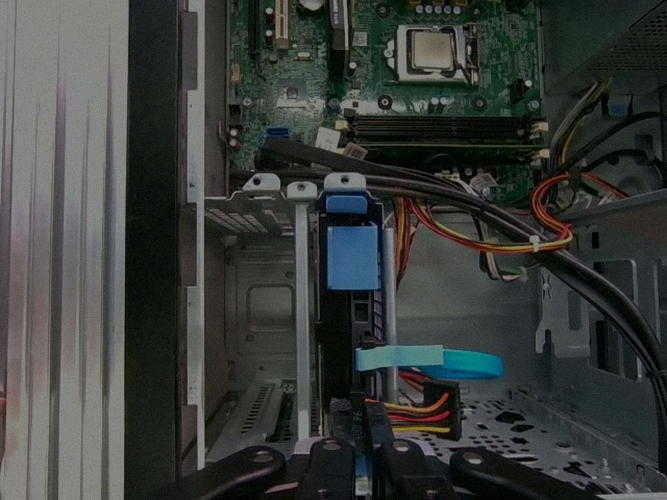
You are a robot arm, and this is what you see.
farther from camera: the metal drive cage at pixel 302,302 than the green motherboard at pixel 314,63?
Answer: no
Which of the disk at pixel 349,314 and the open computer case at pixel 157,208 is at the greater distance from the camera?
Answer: the disk
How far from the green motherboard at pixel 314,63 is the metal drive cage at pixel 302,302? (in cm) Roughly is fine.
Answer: 22 cm
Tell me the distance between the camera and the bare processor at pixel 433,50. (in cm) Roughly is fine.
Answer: 31 cm
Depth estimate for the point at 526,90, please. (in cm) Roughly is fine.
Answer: 32 cm
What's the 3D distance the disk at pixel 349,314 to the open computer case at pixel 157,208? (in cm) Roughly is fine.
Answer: 9 cm
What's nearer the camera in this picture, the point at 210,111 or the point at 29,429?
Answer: the point at 210,111
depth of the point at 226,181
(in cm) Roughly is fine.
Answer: 31 cm
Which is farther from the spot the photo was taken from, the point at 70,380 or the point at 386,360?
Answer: the point at 70,380
